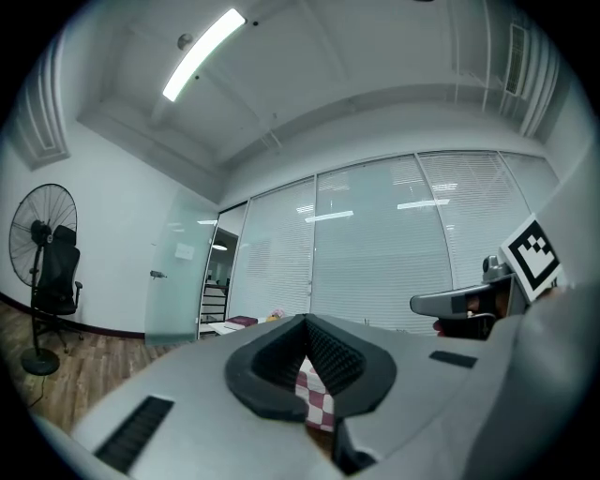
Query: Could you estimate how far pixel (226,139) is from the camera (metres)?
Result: Approximately 2.101 m.
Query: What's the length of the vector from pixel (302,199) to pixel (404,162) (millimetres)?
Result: roughly 1125 mm
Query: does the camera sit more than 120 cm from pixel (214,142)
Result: Yep.
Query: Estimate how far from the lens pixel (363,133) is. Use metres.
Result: About 1.388 m.
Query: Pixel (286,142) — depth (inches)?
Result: Close to 82.8 in.
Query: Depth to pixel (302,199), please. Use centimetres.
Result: Estimated at 155.3 cm.
